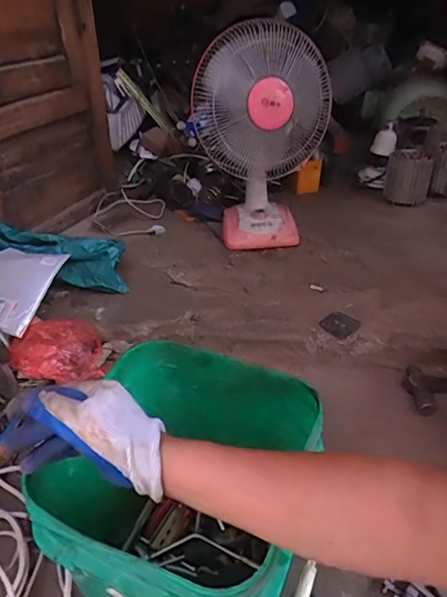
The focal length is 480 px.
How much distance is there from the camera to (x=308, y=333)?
3.941 ft

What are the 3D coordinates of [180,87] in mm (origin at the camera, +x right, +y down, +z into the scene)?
(-197, -961, 2169)

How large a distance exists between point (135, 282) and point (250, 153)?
0.514 metres

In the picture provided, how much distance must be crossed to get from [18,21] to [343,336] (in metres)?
1.247

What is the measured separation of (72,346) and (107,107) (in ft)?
3.750

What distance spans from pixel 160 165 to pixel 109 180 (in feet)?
0.869

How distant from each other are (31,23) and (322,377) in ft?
4.241

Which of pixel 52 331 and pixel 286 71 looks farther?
pixel 286 71

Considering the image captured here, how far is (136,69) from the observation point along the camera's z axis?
218.3 cm

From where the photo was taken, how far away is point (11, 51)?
135.8 cm

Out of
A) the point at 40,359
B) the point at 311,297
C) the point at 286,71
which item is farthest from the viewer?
the point at 286,71

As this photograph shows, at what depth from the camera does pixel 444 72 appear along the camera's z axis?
6.563 ft

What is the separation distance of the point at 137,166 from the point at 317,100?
2.691 ft

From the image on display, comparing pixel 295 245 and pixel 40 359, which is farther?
pixel 295 245

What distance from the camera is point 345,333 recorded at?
1.173 m

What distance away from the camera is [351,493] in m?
0.370

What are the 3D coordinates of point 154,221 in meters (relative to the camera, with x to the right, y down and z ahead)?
(-0.250, -0.277, 1.720)

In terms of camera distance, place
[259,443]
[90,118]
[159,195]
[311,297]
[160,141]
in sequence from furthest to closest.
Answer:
[160,141]
[159,195]
[90,118]
[311,297]
[259,443]

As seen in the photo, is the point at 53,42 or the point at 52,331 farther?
the point at 53,42

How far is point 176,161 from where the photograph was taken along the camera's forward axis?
76.47 inches

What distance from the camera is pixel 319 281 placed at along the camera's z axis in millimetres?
1389

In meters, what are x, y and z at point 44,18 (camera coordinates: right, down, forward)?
(-0.542, -0.845, 1.442)

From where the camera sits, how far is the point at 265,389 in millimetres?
688
